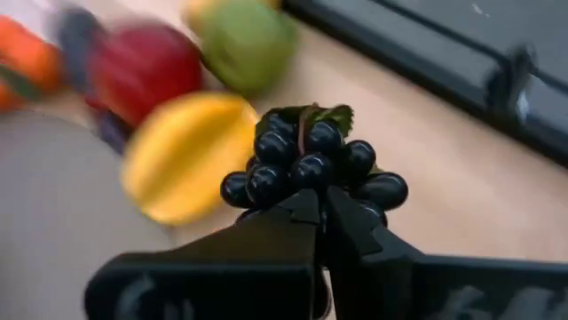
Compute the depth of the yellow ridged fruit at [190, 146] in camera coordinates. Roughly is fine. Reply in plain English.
Seen from the camera, the yellow ridged fruit at [190, 146] lies at a depth of 17 cm.
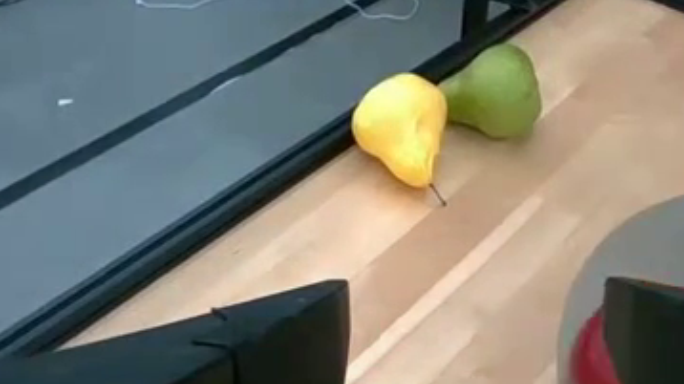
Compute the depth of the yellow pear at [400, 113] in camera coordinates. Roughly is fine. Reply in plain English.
Seen from the camera, the yellow pear at [400, 113] lies at a depth of 51 cm.
